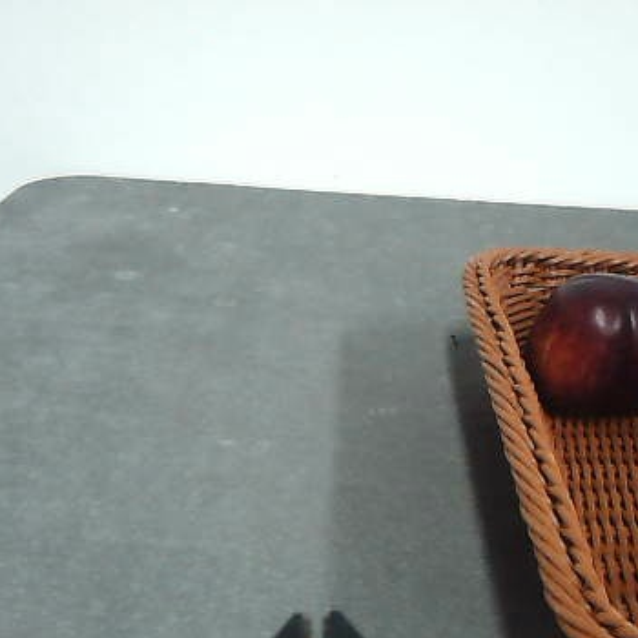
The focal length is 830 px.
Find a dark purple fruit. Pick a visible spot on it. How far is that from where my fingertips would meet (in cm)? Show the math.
Where the fingertips would meet: pixel (325, 637), depth: about 12.3 cm
Dark purple fruit: pixel (602, 332), depth: about 35.8 cm
Ahead = object depth - fingertip depth = 35.8 - 12.3 = 23.5 cm
Right of the fingertips: about 12.1 cm
Down from the fingertips: about -7.5 cm
Straight-line distance = sqrt(ahead^2 + right^2 + down^2) = sqrt(23.5^2 + 12.1^2 + (-7.5)^2) = 27.5 cm
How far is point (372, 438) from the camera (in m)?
0.385
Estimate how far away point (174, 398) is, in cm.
40.9
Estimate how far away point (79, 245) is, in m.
0.581
